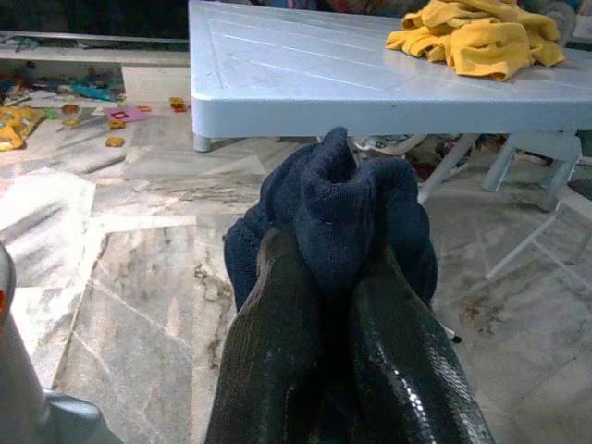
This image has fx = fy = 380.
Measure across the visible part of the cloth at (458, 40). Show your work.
Actual span ≈ 28.1 cm
Edge pixels: (387, 40), (556, 40)
Span in pixels = 556 − 387 = 169 px
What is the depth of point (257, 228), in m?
0.119
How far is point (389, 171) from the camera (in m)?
0.087
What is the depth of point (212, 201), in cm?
143.7
